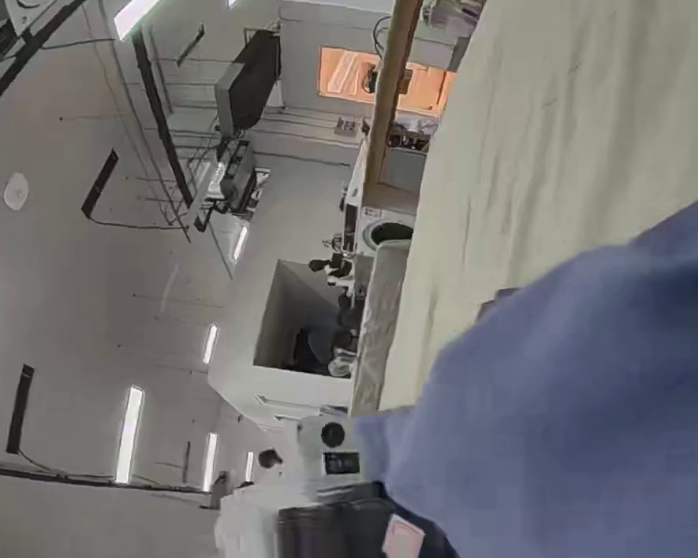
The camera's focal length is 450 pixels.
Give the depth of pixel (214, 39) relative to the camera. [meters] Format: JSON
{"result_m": 7.50}

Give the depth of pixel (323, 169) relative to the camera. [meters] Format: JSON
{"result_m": 8.58}

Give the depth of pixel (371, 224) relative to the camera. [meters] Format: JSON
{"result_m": 3.05}

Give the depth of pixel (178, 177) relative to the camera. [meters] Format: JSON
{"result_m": 6.28}

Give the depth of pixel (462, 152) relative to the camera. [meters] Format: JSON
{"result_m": 0.53}

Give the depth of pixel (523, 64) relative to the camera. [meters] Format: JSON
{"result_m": 0.30}

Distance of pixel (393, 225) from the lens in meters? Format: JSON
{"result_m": 3.02}

